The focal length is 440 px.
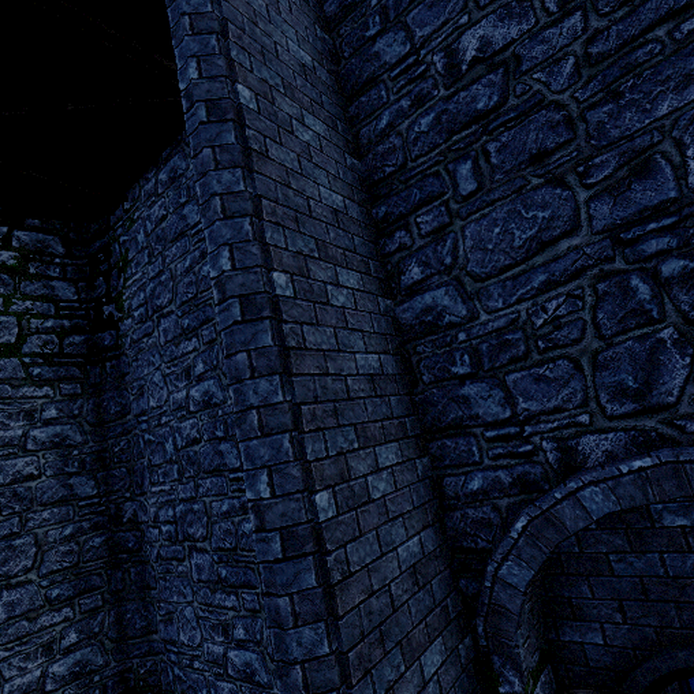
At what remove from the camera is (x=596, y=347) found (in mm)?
3246

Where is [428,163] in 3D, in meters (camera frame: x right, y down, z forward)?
(0.73, -1.67, 4.13)

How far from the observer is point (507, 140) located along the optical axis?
12.2ft

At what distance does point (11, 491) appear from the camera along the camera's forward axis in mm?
6295

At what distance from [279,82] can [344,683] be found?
4.44 meters

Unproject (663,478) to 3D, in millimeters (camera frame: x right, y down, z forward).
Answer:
(2046, 865, 2901)

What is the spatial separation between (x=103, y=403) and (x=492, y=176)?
7.12m

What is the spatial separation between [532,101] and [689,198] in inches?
54.4

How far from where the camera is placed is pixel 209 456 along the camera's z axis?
19.4ft

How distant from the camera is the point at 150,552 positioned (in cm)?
672

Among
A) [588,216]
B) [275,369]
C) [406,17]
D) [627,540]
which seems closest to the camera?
[275,369]

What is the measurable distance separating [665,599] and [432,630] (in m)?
1.87

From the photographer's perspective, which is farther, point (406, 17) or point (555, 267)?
point (406, 17)

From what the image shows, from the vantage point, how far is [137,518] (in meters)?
7.02

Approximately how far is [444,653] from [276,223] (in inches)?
137

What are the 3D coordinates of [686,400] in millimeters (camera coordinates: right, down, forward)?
(2192, 359, 2927)

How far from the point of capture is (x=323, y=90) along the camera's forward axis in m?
4.39

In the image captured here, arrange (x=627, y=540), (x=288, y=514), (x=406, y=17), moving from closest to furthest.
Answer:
(x=288, y=514) < (x=627, y=540) < (x=406, y=17)

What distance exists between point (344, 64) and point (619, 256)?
3421 millimetres

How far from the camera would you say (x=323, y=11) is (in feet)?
16.2

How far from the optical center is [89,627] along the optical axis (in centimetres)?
652

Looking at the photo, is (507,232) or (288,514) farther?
(507,232)

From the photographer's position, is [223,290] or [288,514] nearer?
[288,514]
